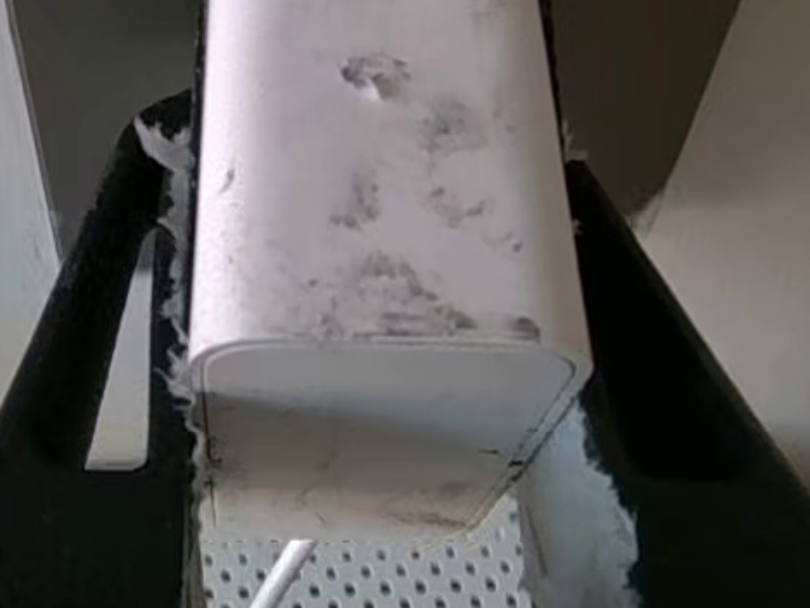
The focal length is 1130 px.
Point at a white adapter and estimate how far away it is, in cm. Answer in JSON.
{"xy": [386, 284], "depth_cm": 8.6}
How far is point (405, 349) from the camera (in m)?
0.084
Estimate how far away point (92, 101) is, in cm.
13.8
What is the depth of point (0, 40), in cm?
14.1
